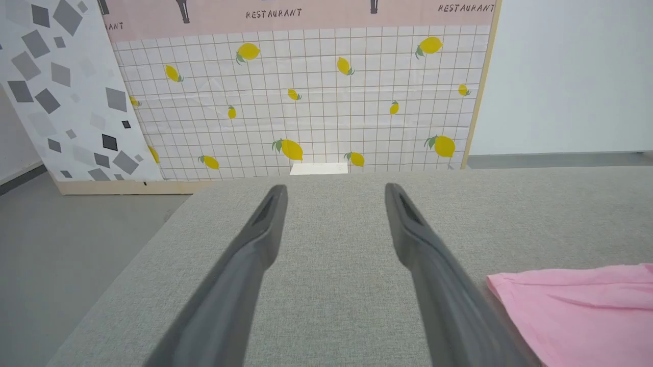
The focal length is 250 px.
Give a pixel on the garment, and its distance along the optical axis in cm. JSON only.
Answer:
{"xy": [581, 311], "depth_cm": 20.5}

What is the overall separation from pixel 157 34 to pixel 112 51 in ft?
0.530

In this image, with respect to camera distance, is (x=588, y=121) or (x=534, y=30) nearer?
(x=534, y=30)

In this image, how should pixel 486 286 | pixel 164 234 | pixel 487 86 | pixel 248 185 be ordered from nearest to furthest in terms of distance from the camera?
pixel 486 286, pixel 164 234, pixel 248 185, pixel 487 86

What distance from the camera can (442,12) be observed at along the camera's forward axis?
679 mm

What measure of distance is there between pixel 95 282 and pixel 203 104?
0.603 meters

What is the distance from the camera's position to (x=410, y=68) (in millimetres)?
750

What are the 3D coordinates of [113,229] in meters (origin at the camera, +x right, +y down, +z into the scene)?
(-0.727, 0.192, 0.859)

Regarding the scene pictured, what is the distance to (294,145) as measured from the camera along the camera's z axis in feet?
2.907

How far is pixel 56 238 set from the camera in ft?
2.708

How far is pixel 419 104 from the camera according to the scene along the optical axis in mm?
798

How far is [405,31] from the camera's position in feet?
2.314

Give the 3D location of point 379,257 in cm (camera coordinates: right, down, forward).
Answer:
(6.0, 9.0, 27.1)

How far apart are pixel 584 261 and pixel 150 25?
1.051 metres

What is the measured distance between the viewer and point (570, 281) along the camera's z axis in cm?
22.6

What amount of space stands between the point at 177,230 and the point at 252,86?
0.564 m

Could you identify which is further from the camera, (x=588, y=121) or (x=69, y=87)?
(x=588, y=121)

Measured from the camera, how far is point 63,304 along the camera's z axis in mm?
618
